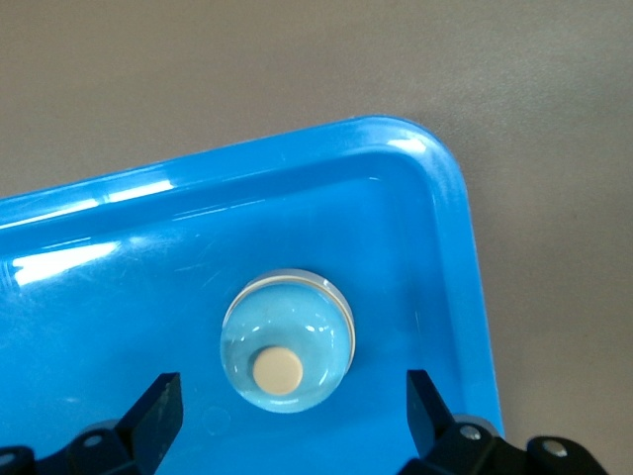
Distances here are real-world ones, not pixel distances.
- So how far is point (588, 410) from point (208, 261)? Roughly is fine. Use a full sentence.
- Point (588, 410) and point (208, 261) are 21 centimetres apart.
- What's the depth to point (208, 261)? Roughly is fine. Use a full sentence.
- The distance between the lens and point (208, 261) is 19 centimetres.
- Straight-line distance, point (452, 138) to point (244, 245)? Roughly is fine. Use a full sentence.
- The 3D distance between point (452, 138) and point (244, 245) comes to 11 centimetres.
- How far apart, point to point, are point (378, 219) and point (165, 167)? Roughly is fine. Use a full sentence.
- A string stretched from point (378, 219) to point (165, 167) would measure 10 centimetres.
